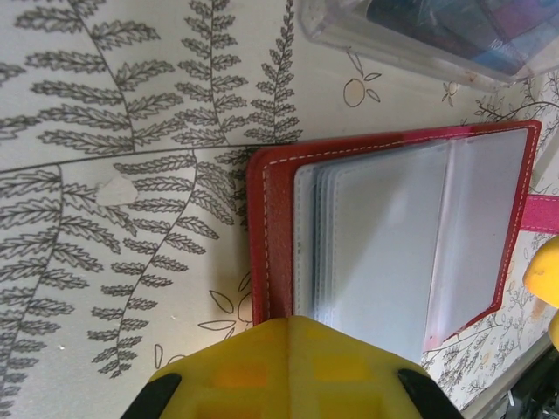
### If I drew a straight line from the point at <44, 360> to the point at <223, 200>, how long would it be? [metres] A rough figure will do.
0.05 m

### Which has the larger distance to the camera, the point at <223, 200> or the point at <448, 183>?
the point at <448, 183>

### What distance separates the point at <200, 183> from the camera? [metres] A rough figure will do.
0.08 m

